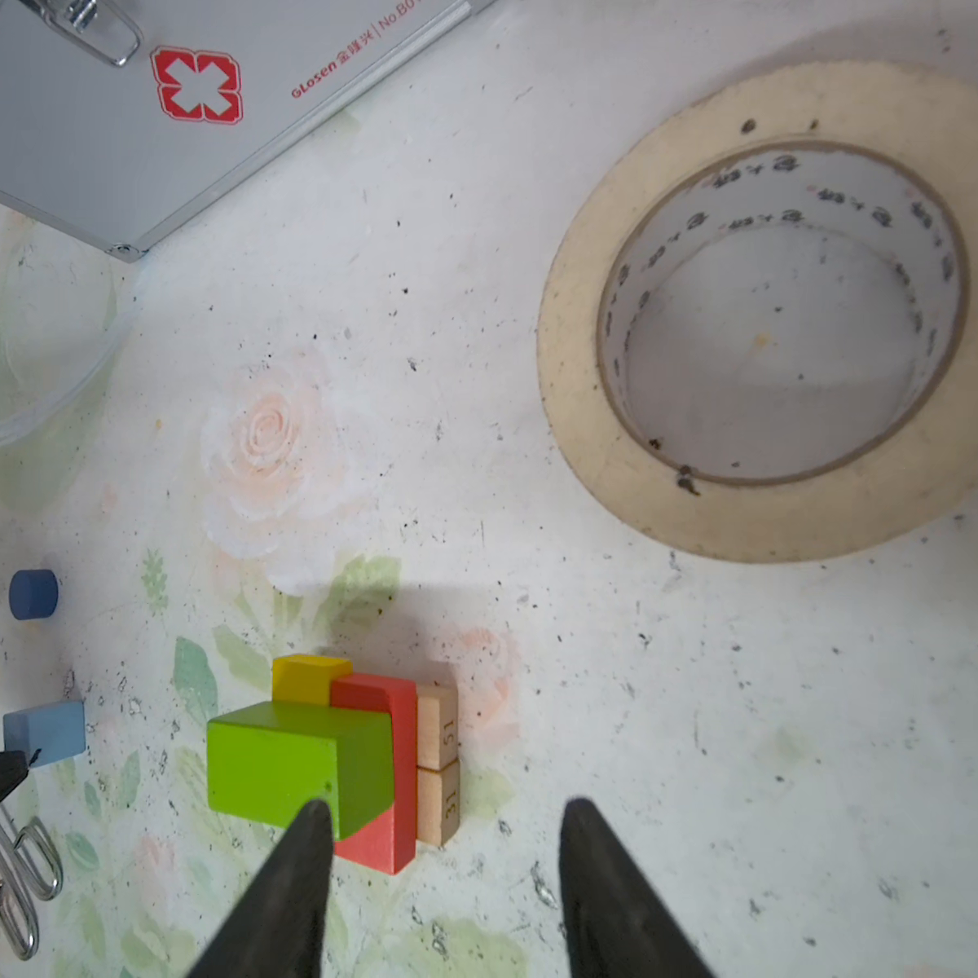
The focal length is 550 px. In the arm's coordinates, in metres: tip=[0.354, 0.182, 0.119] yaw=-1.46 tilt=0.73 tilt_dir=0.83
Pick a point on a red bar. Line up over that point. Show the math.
Red bar: at (404, 783)
Spot straight below the gripper: (602, 692)
Error right in the image ~ -0.065 m
Error up in the image ~ -0.032 m
Image right, in the arm's axes = (cos(yaw), sin(yaw)) = (cos(-1.46), sin(-1.46)) = (0.111, -0.994)
Image up, in the arm's axes = (-sin(yaw), cos(yaw)) = (0.994, 0.111)
Move = error right * image right + error up * image up = -0.065 * (0.111, -0.994) + (-0.032) * (0.994, 0.111) = (-0.039, 0.061) m
Target = tip + move = (0.354, 0.182) + (-0.039, 0.061) = (0.315, 0.243) m
Distance to move = sqrt((-0.039)**2 + 0.061**2) = 0.072 m
Lined up before the move (within 0.02 m)? 0.072 >= 0.02, so no
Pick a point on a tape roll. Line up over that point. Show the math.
Tape roll: at (813, 308)
Spot straight below the gripper: (602, 692)
Error right in the image ~ 0.065 m
Error up in the image ~ 0.112 m
Image right, in the arm's axes = (cos(yaw), sin(yaw)) = (cos(-1.46), sin(-1.46)) = (0.111, -0.994)
Image up, in the arm's axes = (-sin(yaw), cos(yaw)) = (0.994, 0.111)
Move = error right * image right + error up * image up = 0.065 * (0.111, -0.994) + 0.112 * (0.994, 0.111) = (0.119, -0.052) m
Target = tip + move = (0.354, 0.182) + (0.119, -0.052) = (0.473, 0.130) m
Distance to move = sqrt(0.119**2 + (-0.052)**2) = 0.130 m
Lined up before the move (within 0.02 m)? 0.130 >= 0.02, so no
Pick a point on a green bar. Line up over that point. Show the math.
Green bar: at (300, 767)
Spot straight below the gripper: (602, 692)
Error right in the image ~ -0.079 m
Error up in the image ~ -0.017 m
Image right, in the arm's axes = (cos(yaw), sin(yaw)) = (cos(-1.46), sin(-1.46)) = (0.111, -0.994)
Image up, in the arm's axes = (-sin(yaw), cos(yaw)) = (0.994, 0.111)
Move = error right * image right + error up * image up = -0.079 * (0.111, -0.994) + (-0.017) * (0.994, 0.111) = (-0.026, 0.077) m
Target = tip + move = (0.354, 0.182) + (-0.026, 0.077) = (0.328, 0.259) m
Distance to move = sqrt((-0.026)**2 + 0.077**2) = 0.081 m
Lined up before the move (within 0.02 m)? 0.081 >= 0.02, so no
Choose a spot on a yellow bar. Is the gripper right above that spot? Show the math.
Yellow bar: at (308, 677)
Spot straight below the gripper: (602, 692)
Error right in the image ~ -0.106 m
Error up in the image ~ 0.001 m
Image right, in the arm's axes = (cos(yaw), sin(yaw)) = (cos(-1.46), sin(-1.46)) = (0.111, -0.994)
Image up, in the arm's axes = (-sin(yaw), cos(yaw)) = (0.994, 0.111)
Move = error right * image right + error up * image up = -0.106 * (0.111, -0.994) + 0.001 * (0.994, 0.111) = (-0.011, 0.105) m
Target = tip + move = (0.354, 0.182) + (-0.011, 0.105) = (0.343, 0.287) m
Distance to move = sqrt((-0.011)**2 + 0.105**2) = 0.106 m
Lined up (within 0.02 m)? 0.106 >= 0.02, so no
